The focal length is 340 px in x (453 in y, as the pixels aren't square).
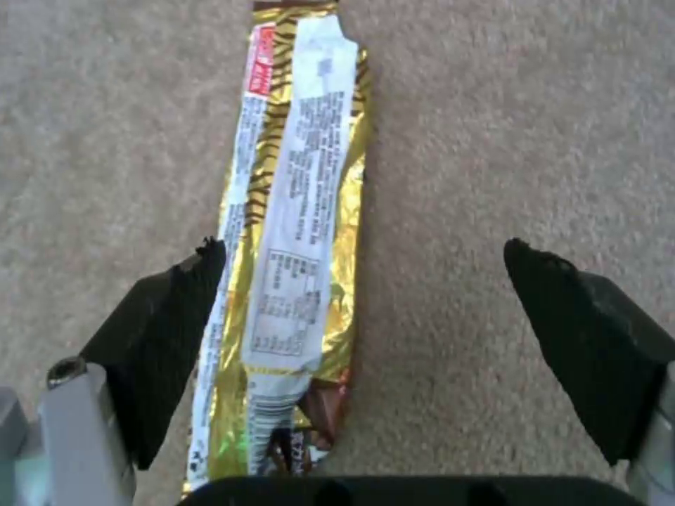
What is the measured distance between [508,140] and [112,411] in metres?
0.179

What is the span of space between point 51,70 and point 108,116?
0.160ft

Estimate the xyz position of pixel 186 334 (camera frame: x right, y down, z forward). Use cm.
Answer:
(-4.3, 1.7, 9.8)

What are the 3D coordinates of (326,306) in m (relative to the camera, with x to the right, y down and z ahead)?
(-0.005, 0.017, 0.151)

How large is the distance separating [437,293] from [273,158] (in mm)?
92

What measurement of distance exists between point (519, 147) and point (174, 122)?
0.186 meters

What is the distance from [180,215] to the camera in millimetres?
183

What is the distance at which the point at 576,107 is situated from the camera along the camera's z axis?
0.170 meters

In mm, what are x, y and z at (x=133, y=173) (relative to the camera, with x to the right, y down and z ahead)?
(-114, -34, 191)

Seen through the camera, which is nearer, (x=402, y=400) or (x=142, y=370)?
(x=142, y=370)

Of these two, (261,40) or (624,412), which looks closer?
(624,412)

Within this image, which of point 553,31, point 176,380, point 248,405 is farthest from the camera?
point 553,31

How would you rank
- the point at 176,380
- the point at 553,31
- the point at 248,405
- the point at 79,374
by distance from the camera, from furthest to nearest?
the point at 553,31 → the point at 248,405 → the point at 176,380 → the point at 79,374

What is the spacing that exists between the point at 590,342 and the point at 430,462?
3.34 inches

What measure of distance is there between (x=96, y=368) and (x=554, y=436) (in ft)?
0.543

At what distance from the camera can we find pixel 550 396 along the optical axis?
14.8 cm

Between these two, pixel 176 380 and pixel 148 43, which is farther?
pixel 148 43

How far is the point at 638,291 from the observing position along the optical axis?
0.498 feet

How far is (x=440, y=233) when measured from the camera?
0.166 metres

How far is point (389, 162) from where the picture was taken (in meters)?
0.176

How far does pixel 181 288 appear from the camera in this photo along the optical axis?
3.77 inches

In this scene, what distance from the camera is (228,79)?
197mm

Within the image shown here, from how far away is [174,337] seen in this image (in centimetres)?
9.1
